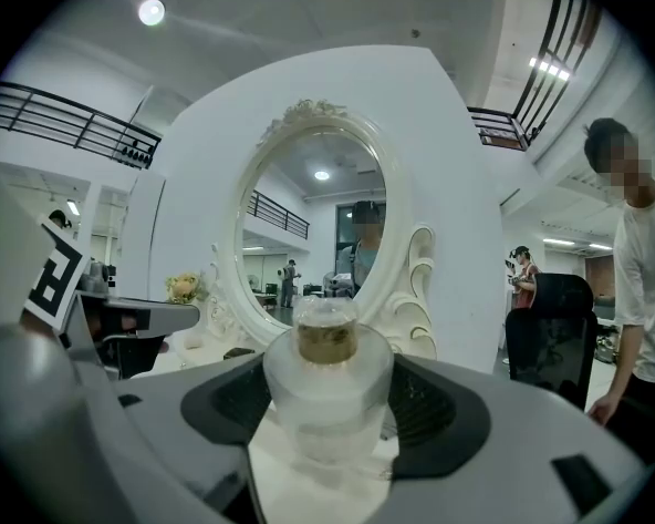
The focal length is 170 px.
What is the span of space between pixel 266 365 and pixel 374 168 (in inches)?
15.92

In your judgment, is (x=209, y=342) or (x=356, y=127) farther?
(x=209, y=342)

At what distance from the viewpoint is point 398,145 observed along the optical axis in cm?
32.7

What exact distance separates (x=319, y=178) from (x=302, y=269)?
0.247m

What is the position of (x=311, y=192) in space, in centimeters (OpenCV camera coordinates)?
(-4.3, -18.8, 43.3)

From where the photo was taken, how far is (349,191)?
1.256 feet

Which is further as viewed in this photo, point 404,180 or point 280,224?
point 280,224

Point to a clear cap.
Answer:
(326, 319)

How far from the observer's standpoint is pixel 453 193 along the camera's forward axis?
11.12 inches

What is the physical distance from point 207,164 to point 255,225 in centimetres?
54.7

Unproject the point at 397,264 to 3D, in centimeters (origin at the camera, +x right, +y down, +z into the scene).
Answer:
(12.0, 0.3, 27.4)

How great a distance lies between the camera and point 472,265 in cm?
26.0

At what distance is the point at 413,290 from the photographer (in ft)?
0.873

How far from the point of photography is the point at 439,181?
293 millimetres

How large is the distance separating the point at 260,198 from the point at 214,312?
390 mm

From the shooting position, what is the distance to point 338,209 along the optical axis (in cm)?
39.3

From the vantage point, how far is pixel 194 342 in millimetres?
383

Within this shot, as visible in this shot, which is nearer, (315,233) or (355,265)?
(355,265)
